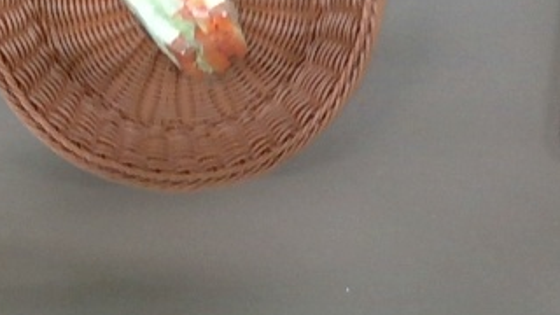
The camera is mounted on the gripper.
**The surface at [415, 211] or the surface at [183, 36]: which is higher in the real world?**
the surface at [183, 36]

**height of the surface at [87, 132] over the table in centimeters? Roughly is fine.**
4cm

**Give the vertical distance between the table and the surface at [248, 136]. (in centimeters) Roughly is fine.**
3cm

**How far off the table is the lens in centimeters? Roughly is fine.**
54cm

